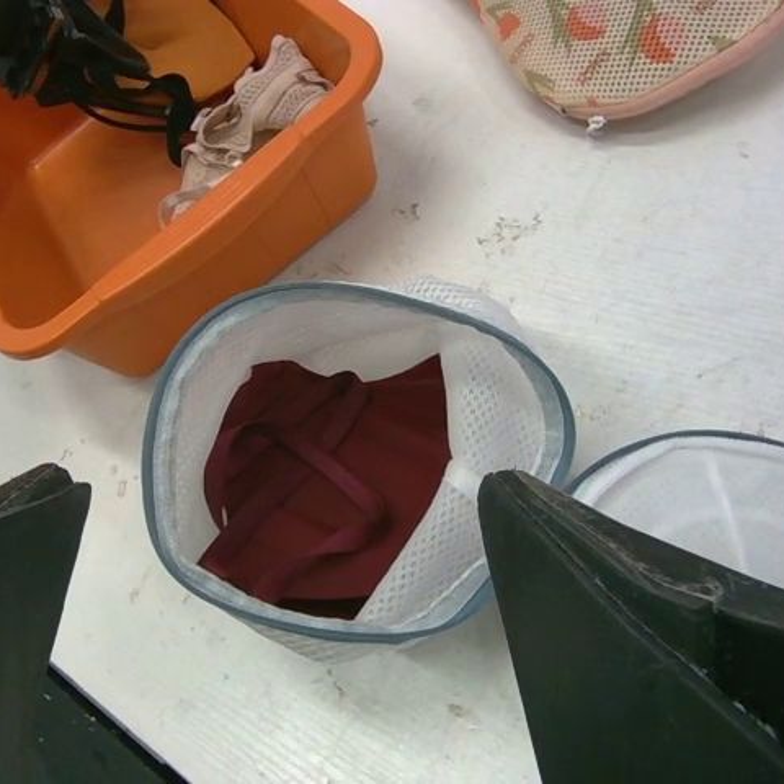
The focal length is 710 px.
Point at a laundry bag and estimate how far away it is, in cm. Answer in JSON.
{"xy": [366, 334], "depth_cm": 35.1}
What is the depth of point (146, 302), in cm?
41.3
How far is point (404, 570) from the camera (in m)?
0.28
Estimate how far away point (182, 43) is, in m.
0.56
